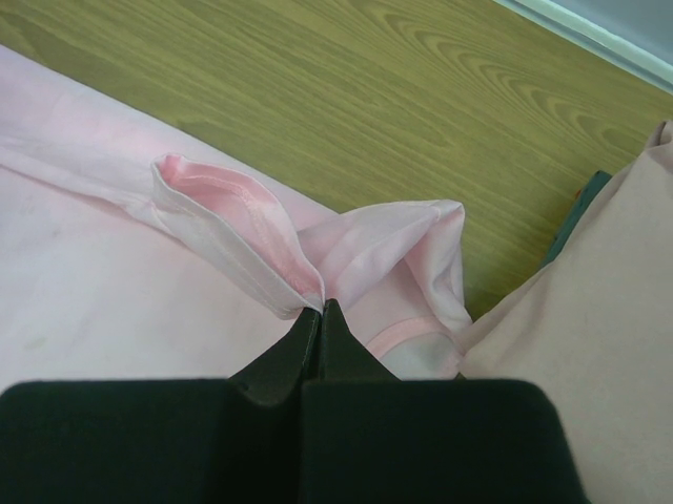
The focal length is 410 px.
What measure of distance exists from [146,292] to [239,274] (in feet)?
0.512

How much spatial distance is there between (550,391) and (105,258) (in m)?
0.307

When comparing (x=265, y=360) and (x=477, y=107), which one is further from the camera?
(x=477, y=107)

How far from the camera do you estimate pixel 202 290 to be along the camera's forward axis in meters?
0.303

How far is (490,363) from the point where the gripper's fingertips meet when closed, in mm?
121

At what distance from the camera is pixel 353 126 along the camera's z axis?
0.329 metres

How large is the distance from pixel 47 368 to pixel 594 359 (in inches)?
13.88

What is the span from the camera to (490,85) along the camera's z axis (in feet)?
1.102

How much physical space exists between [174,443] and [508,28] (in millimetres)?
407

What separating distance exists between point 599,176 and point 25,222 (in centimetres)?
42.3

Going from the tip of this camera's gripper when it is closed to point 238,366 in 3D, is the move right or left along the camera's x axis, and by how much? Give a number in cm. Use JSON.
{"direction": "left", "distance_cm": 6.6}

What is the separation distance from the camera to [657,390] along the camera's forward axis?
8.34 inches

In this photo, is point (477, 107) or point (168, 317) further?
point (477, 107)

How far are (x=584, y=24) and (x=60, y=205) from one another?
0.454m

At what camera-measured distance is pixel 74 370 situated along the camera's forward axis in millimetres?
292

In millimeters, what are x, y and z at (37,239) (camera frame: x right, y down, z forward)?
(-228, -11, 308)

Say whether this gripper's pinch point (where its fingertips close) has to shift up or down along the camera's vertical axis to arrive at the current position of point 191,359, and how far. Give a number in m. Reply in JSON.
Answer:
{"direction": "down", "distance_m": 0.056}

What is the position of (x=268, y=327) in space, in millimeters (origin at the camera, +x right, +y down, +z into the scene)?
(-51, 53, 299)

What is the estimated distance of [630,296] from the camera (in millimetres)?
225

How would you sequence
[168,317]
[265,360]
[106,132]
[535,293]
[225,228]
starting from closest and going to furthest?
[265,360] → [225,228] → [535,293] → [168,317] → [106,132]

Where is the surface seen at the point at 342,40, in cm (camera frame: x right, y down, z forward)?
(0.2, -17.9, 34.3)

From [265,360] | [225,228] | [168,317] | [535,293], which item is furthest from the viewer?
[168,317]

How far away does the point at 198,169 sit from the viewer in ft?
0.625

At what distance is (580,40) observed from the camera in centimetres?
34.7

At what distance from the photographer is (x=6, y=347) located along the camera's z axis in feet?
0.965

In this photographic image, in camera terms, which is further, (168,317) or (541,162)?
(541,162)

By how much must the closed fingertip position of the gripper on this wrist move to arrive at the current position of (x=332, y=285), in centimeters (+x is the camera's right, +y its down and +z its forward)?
(0.3, -0.6, 3.5)
